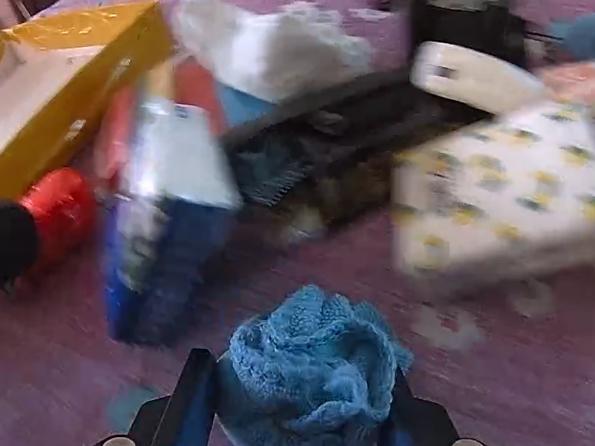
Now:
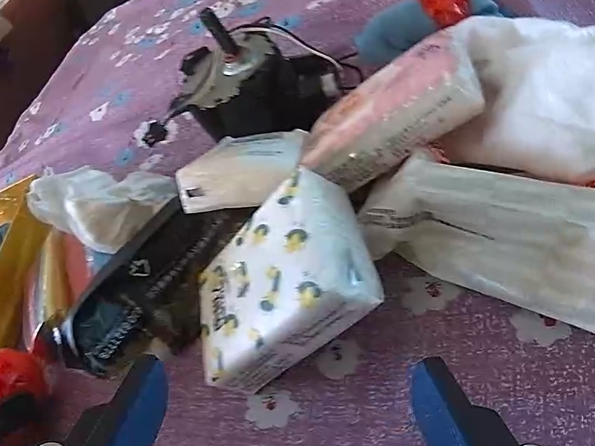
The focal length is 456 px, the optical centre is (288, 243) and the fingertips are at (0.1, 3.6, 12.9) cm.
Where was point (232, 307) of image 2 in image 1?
[471, 198]
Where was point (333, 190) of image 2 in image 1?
out of view
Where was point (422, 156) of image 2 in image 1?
out of view
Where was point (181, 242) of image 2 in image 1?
[385, 115]
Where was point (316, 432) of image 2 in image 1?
[500, 367]
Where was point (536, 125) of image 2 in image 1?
out of view
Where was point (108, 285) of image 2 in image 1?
[289, 126]
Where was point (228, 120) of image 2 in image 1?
[443, 29]
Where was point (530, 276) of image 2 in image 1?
out of view
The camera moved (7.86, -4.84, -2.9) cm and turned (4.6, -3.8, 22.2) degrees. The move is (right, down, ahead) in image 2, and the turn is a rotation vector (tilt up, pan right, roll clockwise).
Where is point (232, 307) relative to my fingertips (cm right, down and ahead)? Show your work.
Same point in image 1: (471, 198)
Lens distortion: small
Without the rotation = (471, 198) rotated by (-4.6, 3.8, -22.2) degrees = (480, 161)
Parallax in x = 480 - 232 = 248 px
Pixels from centre = 480 - 288 = 192 px
Depth = (focal length * move right - pixels from centre * move ahead) / parallax = (456 * 7.86 - 192 * (-2.9)) / 248 = (3584.16 - (-556.8)) / 248 = 4140.96 / 248 = 16.7 cm
Right of the camera = (x - centre x) * depth / focal length = (232 - 288) * 16.7 / 456 = -2.1 cm
Down from the camera = (y - centre y) * depth / focal length = (307 - 243) * 16.7 / 456 = 2.3 cm
From the fingertips = (right, down, depth) - fingertips = (-2.1, 2.3, 16.7) - (0.1, 3.6, 12.9) = (-2.2, -1.3, 3.8) cm
Would the fingertips close on that exact spot? no
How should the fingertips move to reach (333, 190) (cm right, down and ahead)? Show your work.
Same point in image 1: out of view, so can't triangulate
Depth by eye ~ 15.6 cm
Right of the camera = (x - centre x) * depth / focal length = (333 - 288) * 15.6 / 456 = 1.5 cm
Down from the camera = (y - centre y) * depth / focal length = (190 - 243) * 15.6 / 456 = -1.8 cm
From the fingertips = (right, down, depth) - fingertips = (1.5, -1.8, 15.6) - (0.1, 3.6, 12.9) = (1.4, -5.4, 2.7) cm
Would the fingertips close on that exact spot? no
